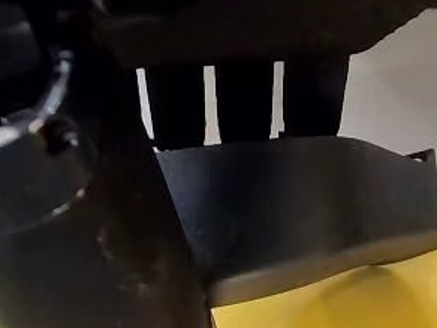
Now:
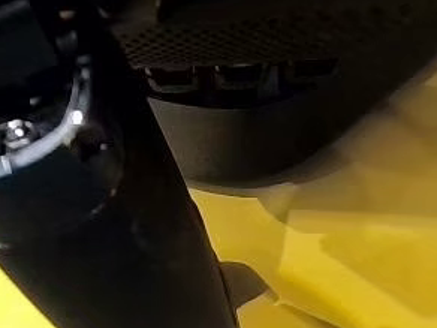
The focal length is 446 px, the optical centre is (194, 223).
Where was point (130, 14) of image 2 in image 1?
on the gripper
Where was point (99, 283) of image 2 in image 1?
on the gripper
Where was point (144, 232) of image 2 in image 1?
on the gripper
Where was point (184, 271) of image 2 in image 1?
on the gripper
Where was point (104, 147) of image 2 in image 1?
on the gripper
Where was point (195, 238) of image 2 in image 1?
on the gripper
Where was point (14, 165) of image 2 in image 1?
moved
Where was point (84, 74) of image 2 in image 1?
on the gripper
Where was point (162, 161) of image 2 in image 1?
on the gripper
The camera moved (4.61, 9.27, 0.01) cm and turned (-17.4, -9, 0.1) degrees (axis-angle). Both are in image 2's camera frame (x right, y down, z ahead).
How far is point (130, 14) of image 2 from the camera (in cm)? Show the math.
Match in image 1: it moves with the camera, so can't triangulate
Depth by eye ≈ 6.1 cm
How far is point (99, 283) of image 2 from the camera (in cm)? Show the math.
Match in image 1: it moves with the camera, so can't triangulate
Depth by eye ≈ 6.3 cm
